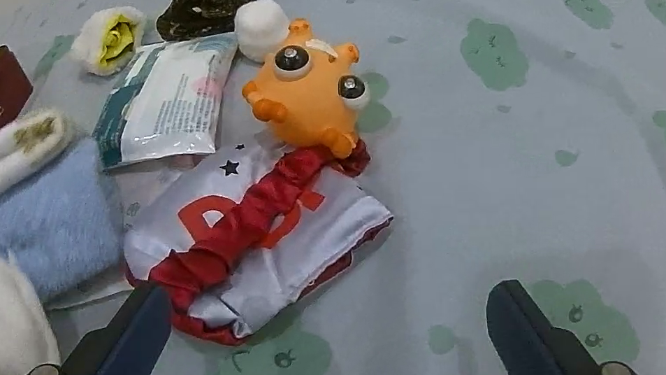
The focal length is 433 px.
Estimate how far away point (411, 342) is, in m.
0.158
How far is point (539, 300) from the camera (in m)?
0.160
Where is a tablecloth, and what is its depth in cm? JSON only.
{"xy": [610, 181], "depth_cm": 19.1}
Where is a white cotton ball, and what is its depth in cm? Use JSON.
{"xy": [261, 27], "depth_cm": 26.5}
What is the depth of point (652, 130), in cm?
20.7
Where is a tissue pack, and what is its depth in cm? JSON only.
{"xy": [166, 103], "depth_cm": 23.1}
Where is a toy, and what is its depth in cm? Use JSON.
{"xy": [314, 103], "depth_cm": 18.4}
